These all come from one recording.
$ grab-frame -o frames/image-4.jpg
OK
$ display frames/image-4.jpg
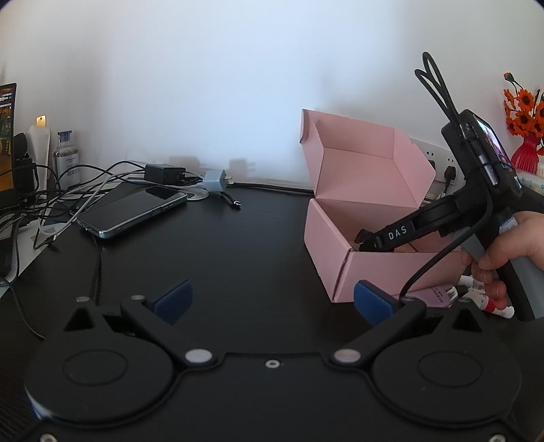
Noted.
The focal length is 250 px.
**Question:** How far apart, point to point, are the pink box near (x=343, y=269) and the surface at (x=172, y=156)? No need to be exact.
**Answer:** 43 centimetres

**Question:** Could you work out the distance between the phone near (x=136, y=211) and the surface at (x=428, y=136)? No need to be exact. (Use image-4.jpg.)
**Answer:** 65 centimetres

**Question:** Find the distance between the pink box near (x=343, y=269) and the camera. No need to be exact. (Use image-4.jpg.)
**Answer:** 20 centimetres

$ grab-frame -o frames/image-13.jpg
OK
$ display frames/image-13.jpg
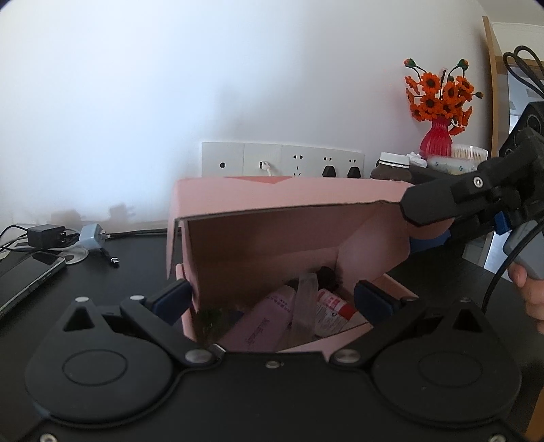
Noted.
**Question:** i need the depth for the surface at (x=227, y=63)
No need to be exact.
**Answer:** 42 centimetres

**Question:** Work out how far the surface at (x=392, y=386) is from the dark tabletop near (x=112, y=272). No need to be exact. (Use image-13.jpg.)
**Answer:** 34 centimetres

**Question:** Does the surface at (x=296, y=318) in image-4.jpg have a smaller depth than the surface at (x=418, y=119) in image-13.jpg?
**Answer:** yes

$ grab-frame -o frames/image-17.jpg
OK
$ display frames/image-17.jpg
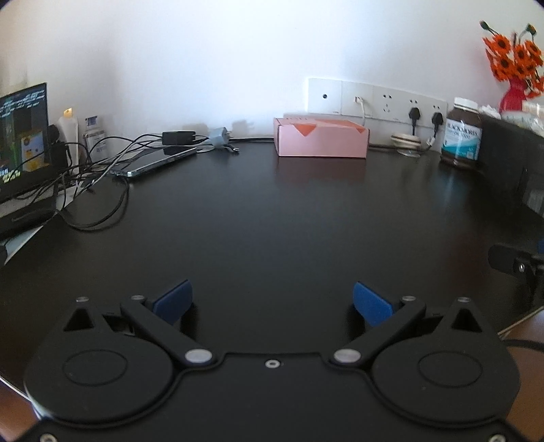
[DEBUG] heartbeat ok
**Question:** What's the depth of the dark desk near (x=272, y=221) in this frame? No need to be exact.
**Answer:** 24 centimetres

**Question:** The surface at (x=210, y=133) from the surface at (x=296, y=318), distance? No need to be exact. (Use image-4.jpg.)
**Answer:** 41 centimetres

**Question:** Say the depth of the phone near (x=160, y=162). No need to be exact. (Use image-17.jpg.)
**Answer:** 39 centimetres

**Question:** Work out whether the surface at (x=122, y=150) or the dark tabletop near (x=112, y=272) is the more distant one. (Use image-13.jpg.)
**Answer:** the surface at (x=122, y=150)

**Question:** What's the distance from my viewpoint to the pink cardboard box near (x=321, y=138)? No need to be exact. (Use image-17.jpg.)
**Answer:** 44 centimetres

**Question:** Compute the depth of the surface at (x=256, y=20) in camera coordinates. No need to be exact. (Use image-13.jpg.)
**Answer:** 41 centimetres

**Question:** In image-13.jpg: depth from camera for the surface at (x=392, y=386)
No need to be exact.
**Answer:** 4 centimetres

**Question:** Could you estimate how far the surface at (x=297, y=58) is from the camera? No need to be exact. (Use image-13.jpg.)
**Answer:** 48 centimetres

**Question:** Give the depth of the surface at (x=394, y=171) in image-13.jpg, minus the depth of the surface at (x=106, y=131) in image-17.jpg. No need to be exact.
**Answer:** -9 centimetres

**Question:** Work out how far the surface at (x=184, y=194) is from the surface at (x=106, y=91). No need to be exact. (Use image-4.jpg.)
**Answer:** 33 centimetres

